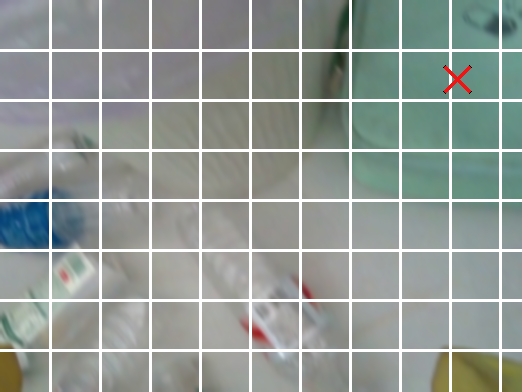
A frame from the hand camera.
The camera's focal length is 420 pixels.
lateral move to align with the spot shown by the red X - 6.9 in to the right.
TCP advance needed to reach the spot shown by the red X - 10.3 in.
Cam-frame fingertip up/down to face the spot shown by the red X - Up.
